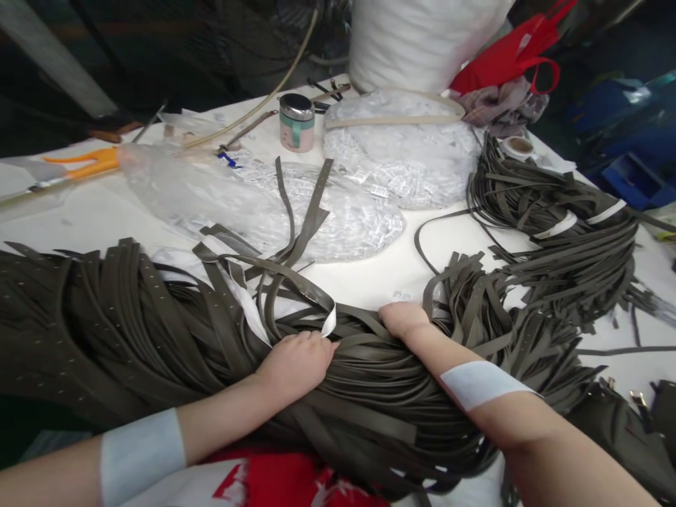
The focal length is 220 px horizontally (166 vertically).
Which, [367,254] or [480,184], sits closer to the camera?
[367,254]

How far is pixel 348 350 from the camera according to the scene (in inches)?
14.07

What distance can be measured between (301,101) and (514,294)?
0.892m

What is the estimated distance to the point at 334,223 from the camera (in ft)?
1.715

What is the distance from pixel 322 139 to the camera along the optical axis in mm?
651

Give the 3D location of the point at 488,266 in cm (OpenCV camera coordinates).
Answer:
(47.8, 5.4, 64.0)

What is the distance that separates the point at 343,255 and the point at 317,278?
0.096 meters

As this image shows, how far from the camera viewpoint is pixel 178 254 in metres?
0.480

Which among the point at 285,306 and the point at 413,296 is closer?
the point at 285,306

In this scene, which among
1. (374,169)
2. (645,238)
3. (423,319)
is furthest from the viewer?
(645,238)

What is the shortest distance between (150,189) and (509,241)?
0.974m

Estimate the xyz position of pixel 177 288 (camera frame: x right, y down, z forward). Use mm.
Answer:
(-284, 82, 444)

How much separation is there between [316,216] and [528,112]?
90.6cm

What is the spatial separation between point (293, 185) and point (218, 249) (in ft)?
0.831

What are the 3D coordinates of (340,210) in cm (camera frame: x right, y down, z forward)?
(0.9, -13.3, 51.5)

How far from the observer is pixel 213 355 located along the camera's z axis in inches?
14.31

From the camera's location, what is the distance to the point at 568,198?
56.3cm

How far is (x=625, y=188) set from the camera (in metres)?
1.405

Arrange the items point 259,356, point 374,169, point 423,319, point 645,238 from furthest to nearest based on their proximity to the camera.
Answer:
point 645,238 > point 374,169 > point 423,319 > point 259,356

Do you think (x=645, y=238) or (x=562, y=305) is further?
(x=645, y=238)

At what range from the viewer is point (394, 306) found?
0.434 metres

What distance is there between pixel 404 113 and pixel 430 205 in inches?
13.34

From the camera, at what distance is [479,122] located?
582mm
